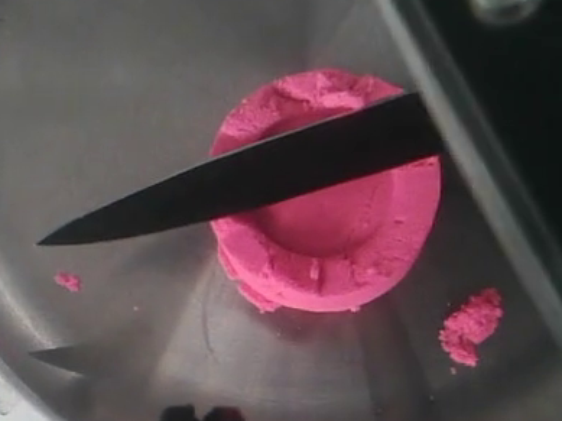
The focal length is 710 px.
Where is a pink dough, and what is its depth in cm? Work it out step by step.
Location: (470, 327)
Edges: (452, 358), (490, 288)
Apparent size = sqrt((490 - 452)^2 + (358 - 288)^2) = 80 px
Real size ≈ 2.2 cm
Depth = focal length * real size / apparent size = 710 * 2.2 / 80 = 19.5 cm
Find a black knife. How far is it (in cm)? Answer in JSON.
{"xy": [184, 200], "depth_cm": 16.5}
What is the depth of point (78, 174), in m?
0.231
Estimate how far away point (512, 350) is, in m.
0.198
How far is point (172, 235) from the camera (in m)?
0.223
